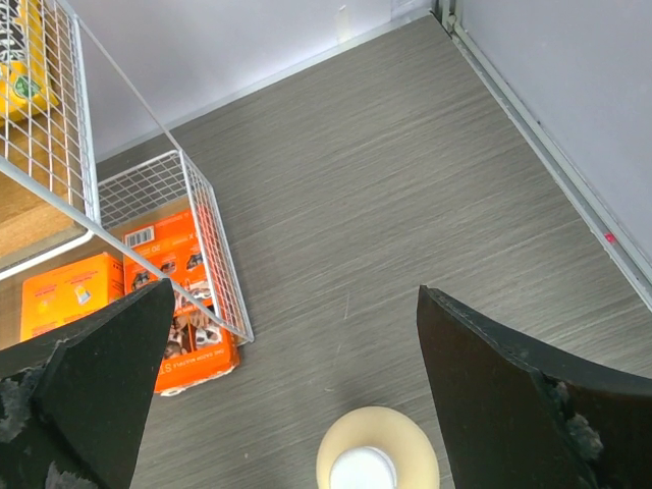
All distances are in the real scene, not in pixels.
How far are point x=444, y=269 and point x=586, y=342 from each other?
Around 13.1 cm
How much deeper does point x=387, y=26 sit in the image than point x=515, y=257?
Around 15.1 cm
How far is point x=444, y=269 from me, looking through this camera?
Around 43.0 cm
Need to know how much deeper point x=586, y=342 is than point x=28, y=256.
Around 16.0 cm
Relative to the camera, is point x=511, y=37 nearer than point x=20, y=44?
No
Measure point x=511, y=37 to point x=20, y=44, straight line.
Around 44.9 cm
